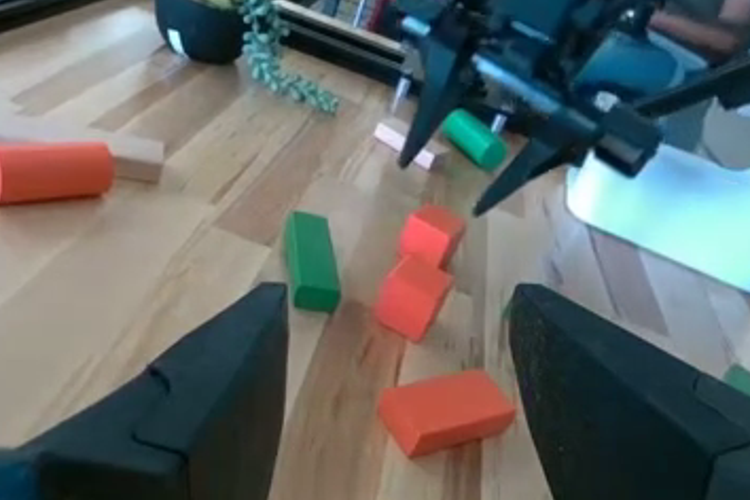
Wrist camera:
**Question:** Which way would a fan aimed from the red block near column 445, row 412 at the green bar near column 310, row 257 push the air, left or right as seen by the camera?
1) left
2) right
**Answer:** 1

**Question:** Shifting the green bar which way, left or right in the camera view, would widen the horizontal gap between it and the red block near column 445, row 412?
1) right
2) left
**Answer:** 2

